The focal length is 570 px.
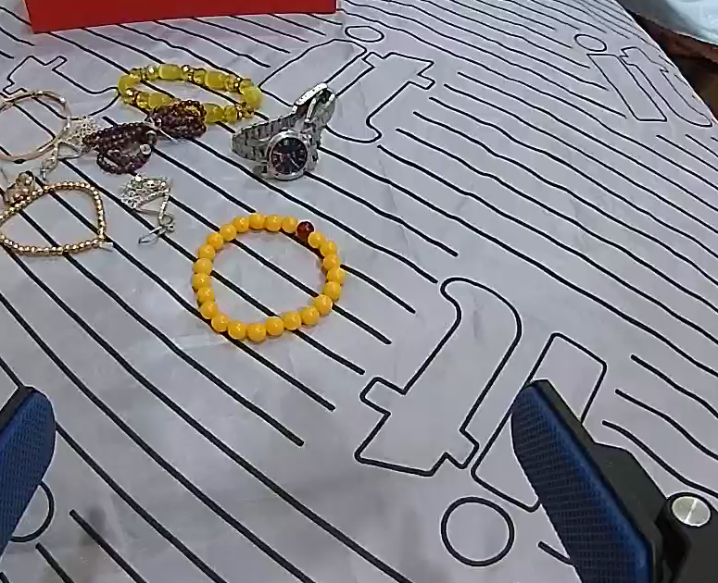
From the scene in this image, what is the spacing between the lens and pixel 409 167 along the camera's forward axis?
287mm

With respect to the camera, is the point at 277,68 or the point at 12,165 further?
the point at 277,68

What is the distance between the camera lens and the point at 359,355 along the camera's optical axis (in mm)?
222

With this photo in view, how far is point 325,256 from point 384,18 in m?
0.221

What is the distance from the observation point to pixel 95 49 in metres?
0.330

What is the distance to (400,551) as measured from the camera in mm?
179

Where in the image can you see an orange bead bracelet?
(268, 278)

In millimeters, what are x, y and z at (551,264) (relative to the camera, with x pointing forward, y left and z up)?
(258, -90, 11)

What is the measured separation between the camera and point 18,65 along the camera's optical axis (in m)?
0.316

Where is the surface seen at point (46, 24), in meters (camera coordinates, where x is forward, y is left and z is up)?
(0.340, 0.224, 0.193)

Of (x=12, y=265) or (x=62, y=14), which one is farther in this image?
(x=62, y=14)

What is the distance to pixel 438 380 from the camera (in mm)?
219

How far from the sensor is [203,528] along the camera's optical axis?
0.576 feet

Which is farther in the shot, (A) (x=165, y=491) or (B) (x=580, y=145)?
(B) (x=580, y=145)

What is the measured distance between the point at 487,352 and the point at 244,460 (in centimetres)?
10.4

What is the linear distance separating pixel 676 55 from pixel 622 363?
20.76 inches

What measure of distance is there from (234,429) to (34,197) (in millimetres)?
160

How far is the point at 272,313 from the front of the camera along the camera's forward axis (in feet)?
0.758

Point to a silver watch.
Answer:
(285,142)
